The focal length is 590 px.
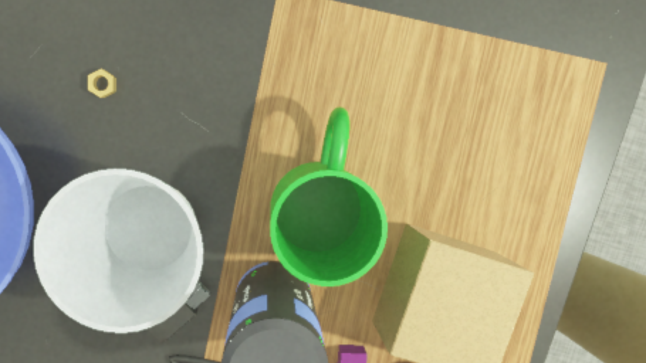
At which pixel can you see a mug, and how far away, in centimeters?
[327,216], 41.0 centimeters

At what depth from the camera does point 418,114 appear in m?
0.413

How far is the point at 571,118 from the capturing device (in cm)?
42.3

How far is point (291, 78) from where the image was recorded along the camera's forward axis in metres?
0.403

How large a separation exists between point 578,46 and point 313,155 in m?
0.199

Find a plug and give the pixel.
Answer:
(181, 315)

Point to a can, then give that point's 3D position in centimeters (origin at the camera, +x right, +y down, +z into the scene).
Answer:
(273, 346), at (-2.4, 7.9, 28.1)

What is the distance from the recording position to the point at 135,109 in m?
0.396

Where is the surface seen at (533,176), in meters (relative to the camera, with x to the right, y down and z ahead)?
(0.148, -0.003, 0.424)

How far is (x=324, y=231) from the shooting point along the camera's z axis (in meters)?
0.410

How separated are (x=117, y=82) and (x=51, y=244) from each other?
0.121m

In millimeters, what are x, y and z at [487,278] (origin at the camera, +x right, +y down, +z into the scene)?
(99, 59, 360)

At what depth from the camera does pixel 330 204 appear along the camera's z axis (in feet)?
1.342

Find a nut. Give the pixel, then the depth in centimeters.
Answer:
(94, 80), 38.6 centimeters

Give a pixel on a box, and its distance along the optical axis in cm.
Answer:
[450, 304], 35.9 cm

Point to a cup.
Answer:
(118, 250)

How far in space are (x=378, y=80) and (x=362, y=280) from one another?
5.52 inches

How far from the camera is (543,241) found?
42.9cm

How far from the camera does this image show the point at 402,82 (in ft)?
1.346
